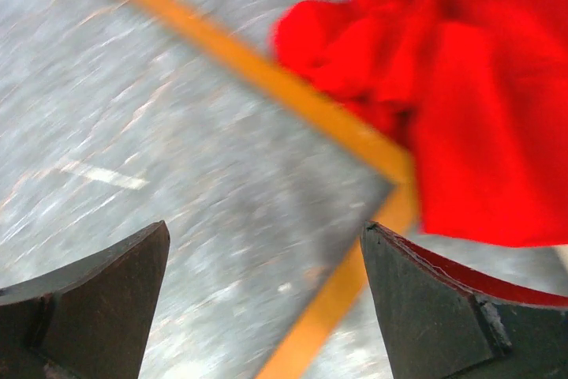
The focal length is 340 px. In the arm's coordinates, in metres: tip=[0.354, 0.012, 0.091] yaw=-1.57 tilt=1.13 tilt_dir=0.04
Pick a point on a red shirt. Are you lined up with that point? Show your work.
Red shirt: at (502, 118)
Where the gripper would land if lowered vertically: (275, 244)
Error right in the image ≈ 0.129 m
Error up in the image ≈ 0.064 m
Image right, in the arm's axes = (cos(yaw), sin(yaw)) = (cos(-1.57), sin(-1.57)) = (0.001, -1.000)
Image up, in the arm's axes = (-sin(yaw), cos(yaw)) = (1.000, 0.001)
Move = error right × image right + error up × image up = 0.129 × (0.001, -1.000) + 0.064 × (1.000, 0.001) = (0.064, -0.129) m
New position = tip + move = (0.354, 0.012) + (0.064, -0.129) = (0.418, -0.117) m
Length of the move = √(0.064² + (-0.129)²) = 0.144 m
Lined up (within 0.02 m)? 0.144 ≥ 0.02, so no
